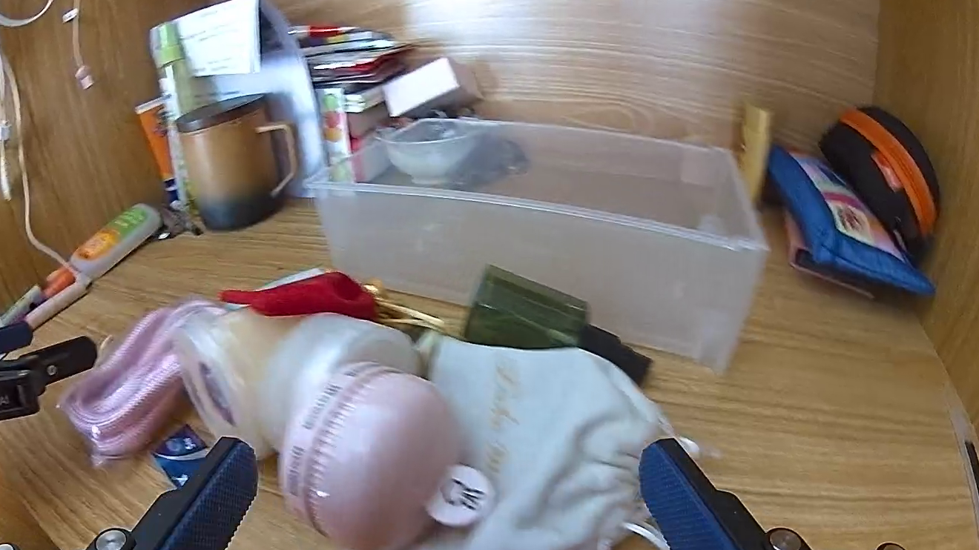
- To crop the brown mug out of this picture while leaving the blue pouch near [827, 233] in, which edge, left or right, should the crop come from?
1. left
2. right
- 1.
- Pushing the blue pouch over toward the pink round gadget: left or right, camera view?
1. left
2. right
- 1.
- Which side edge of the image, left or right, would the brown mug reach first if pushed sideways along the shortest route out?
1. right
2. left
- 2.
